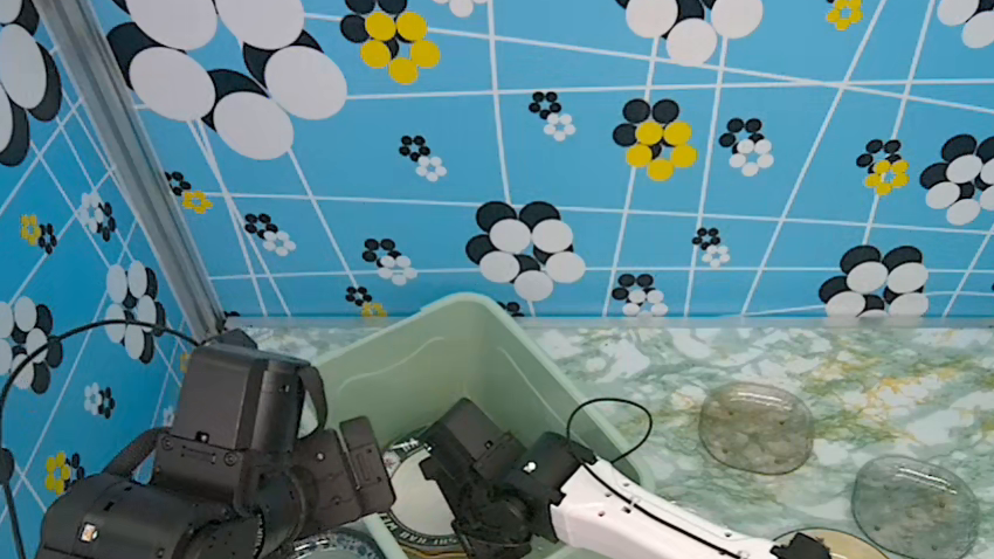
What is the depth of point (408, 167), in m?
1.082
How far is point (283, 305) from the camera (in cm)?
125.5
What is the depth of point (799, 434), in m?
1.102
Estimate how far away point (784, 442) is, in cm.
109.8
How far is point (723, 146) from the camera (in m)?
1.059
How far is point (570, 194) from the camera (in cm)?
111.3
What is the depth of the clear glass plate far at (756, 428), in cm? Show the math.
Edges: (697, 428), (816, 428)
Real span ≈ 15.3 cm
Span in the image = 816 − 697 = 119 px
Focal length ≈ 860 px
Distance = focal length × real span / span in the image = 860 × 15.3 / 119 = 110.6 cm
